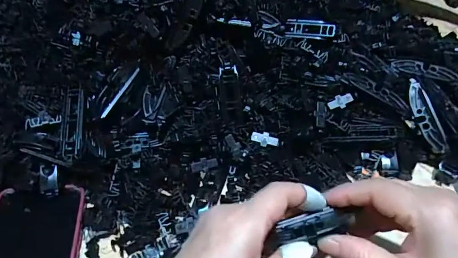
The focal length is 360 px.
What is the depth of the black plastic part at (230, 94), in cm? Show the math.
Opposite edges: (227, 63), (232, 123)
Actual span ≈ 5.9 cm
Apparent span = √((232 - 227)² + (123 - 63)²) = 60 px
Depth = focal length × actual span / apparent span = 360 × 5.9 / 60 = 35.4 cm
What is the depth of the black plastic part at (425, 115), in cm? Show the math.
Opposite edges: (409, 79), (442, 153)
Actual span ≈ 8.0 cm
Apparent span = √((442 - 409)² + (153 - 79)²) = 81 px
Depth = focal length × actual span / apparent span = 360 × 8.0 / 81 = 35.6 cm
